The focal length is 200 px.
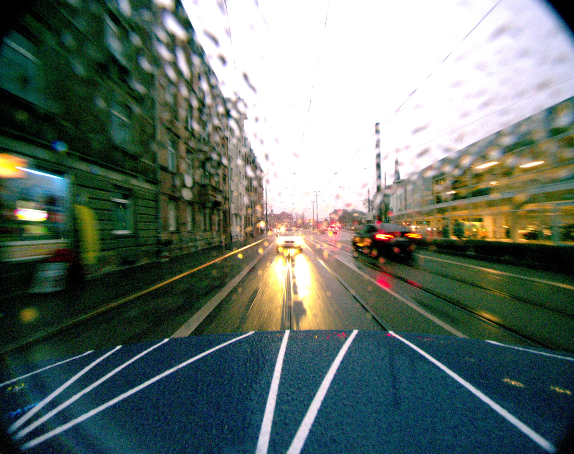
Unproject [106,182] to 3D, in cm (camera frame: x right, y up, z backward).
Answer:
(-677, 172, -753)

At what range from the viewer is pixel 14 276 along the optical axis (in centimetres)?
498

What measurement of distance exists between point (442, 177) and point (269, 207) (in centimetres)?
4980

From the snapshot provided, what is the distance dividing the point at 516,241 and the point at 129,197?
2156 cm

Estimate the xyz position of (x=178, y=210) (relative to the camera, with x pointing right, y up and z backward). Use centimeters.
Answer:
(-678, 113, -1246)

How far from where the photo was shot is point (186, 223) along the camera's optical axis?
1324cm

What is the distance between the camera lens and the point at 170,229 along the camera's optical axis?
11949mm

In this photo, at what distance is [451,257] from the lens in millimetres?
10051

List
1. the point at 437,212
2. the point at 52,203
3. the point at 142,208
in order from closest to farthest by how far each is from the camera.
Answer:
the point at 52,203 < the point at 142,208 < the point at 437,212

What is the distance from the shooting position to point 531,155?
1263cm

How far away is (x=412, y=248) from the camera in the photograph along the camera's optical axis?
7.64m

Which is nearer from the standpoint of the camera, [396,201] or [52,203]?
[52,203]

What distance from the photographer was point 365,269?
7.65 m

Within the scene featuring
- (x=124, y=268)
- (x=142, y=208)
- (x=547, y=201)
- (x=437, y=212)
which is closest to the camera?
(x=124, y=268)

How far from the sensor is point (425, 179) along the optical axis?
20.5 meters

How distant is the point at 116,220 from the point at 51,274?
152 inches

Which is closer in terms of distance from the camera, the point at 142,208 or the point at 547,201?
the point at 142,208

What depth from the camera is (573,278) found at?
5.70m

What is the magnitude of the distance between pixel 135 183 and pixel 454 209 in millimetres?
22597

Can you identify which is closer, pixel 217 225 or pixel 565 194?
pixel 565 194

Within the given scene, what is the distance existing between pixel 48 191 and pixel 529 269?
1583cm

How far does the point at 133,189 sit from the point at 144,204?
879 millimetres

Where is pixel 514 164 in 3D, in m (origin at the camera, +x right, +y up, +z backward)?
(14.14, 4.05, -12.60)
